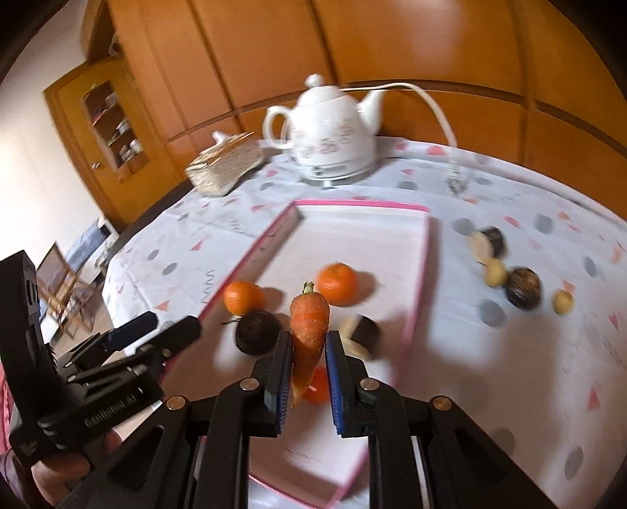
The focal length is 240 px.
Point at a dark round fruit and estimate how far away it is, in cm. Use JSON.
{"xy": [258, 329], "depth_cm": 20.2}
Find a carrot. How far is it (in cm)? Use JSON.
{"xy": [308, 308], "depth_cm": 12.2}
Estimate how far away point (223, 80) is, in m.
0.53
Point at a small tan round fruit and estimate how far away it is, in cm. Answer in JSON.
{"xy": [495, 273], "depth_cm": 17.8}
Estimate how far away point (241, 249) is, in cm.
34.1
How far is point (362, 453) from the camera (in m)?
0.11
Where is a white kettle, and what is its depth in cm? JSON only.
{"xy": [332, 129], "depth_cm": 32.6}
